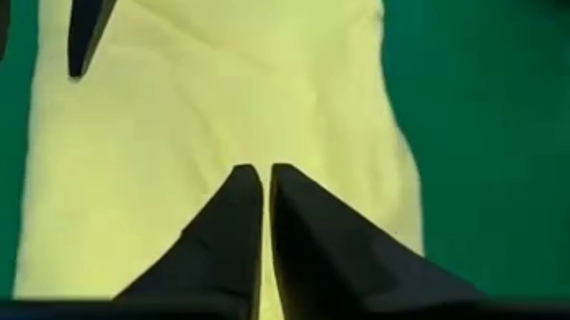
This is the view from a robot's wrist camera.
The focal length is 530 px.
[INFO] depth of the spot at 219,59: 31cm
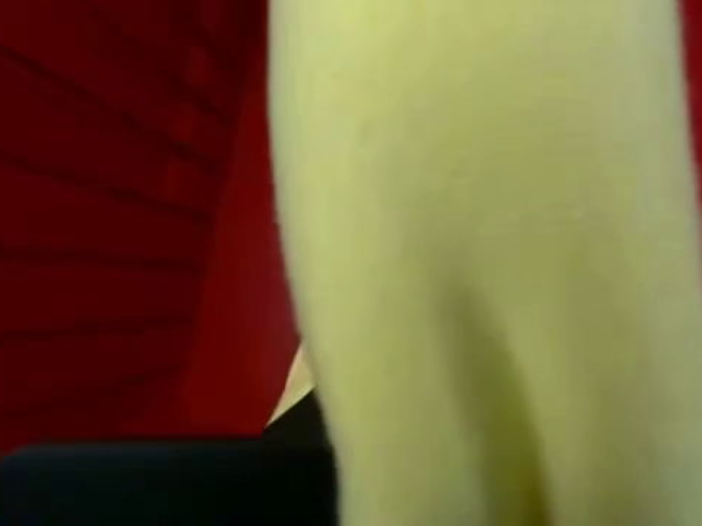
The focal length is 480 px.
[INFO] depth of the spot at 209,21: 27cm
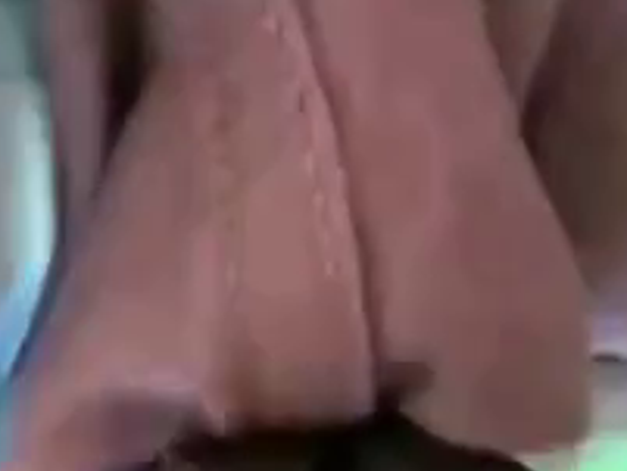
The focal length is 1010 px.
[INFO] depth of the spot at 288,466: 8cm
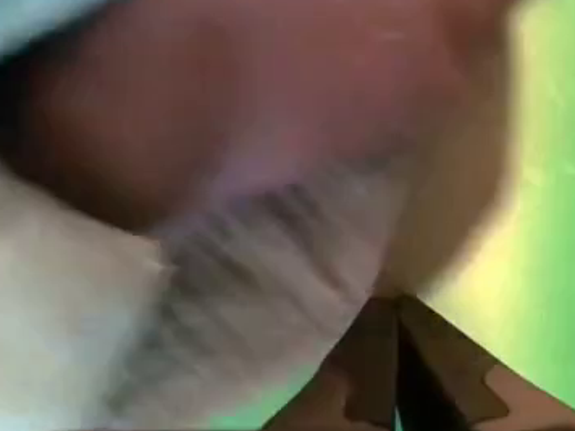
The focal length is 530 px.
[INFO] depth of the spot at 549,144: 12cm
